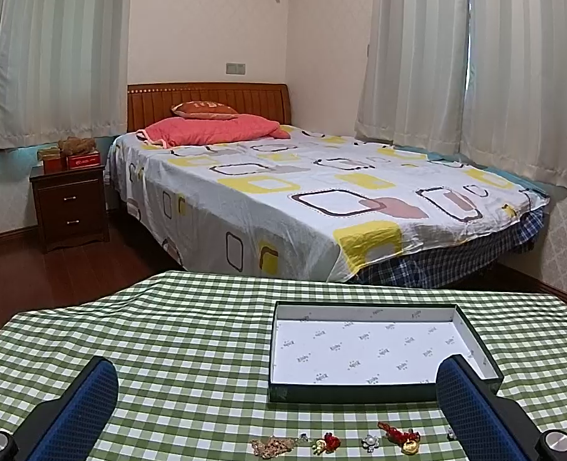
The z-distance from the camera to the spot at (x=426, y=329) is 2.1 feet.
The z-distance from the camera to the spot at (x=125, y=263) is 6.5 feet.
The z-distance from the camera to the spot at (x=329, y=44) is 8.9 feet.
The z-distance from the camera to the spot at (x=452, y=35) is 5.9 feet.
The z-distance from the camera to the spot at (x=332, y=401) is 1.5 feet.
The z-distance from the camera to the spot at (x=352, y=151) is 7.1 feet.
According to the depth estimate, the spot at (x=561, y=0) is 4.1 feet from the camera.
